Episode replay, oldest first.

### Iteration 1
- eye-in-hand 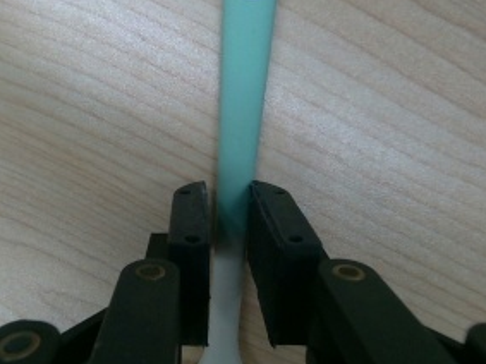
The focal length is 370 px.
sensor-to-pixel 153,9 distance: 10.6 cm
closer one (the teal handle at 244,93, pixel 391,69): the teal handle at 244,93

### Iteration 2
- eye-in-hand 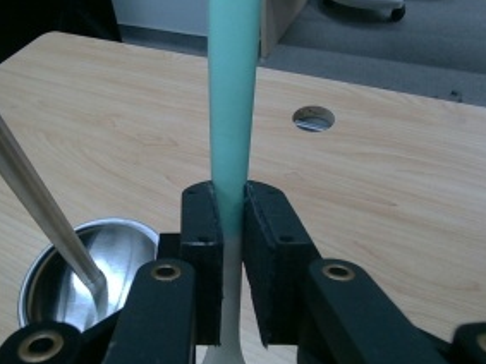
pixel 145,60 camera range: 58.9 cm
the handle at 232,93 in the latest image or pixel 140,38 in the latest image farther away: pixel 140,38 in the latest image

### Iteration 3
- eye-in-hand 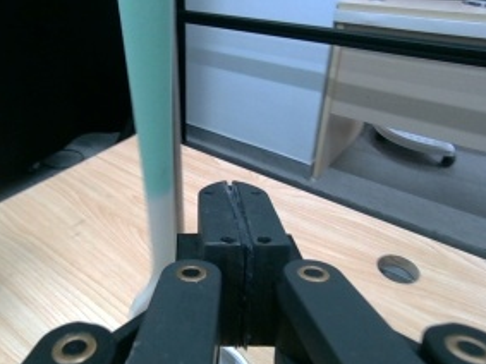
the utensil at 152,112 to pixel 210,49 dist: 174.0 cm
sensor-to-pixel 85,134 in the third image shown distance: 176.6 cm
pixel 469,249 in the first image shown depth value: 12.3 cm
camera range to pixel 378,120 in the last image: 153.2 cm
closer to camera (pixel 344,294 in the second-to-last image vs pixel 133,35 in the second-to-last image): pixel 344,294 in the second-to-last image
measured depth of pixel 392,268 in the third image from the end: 12.1 cm
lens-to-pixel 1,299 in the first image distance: 11.2 cm
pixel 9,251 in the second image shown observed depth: 35.8 cm
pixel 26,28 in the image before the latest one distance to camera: 154.2 cm
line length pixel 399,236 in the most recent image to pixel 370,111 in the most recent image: 107.0 cm
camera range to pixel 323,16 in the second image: 192.0 cm
